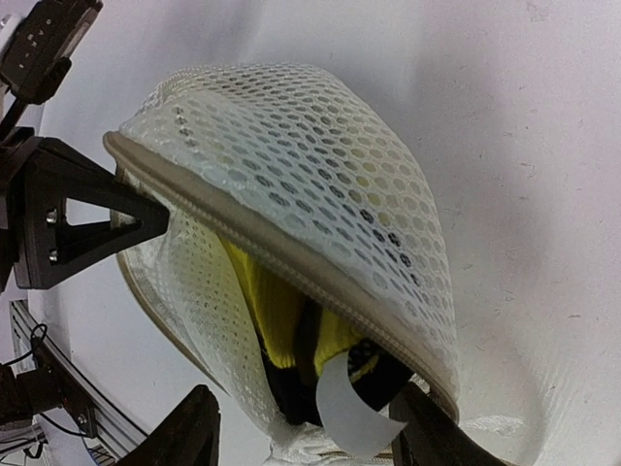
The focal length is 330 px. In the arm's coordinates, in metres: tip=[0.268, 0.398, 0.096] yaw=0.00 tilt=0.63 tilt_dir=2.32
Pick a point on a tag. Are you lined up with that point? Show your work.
Tag: at (354, 426)
Spot straight below the gripper: (383, 320)
Offset right in the image ≈ 0.020 m (measured in the arm's xy plane; from this camera angle, the point appears left of the landing spot)
Offset up in the image ≈ 0.002 m
Image right, in the arm's axes = (cos(yaw), sin(yaw)) = (cos(0.00), sin(0.00)) = (1.000, 0.000)
Image up, in the arm's axes = (-sin(yaw), cos(yaw)) = (0.000, 1.000)
Move = offset right * image right + offset up * image up = 0.020 * (1.000, 0.000) + 0.002 * (0.000, 1.000) = (0.020, 0.002) m
Target = tip + move = (0.268, 0.398) + (0.020, 0.002) = (0.288, 0.400) m
Distance to move = sqrt(0.020^2 + 0.002^2) = 0.02010 m
Lined up (within 0.02 m)? 0.02010 >= 0.02, so no
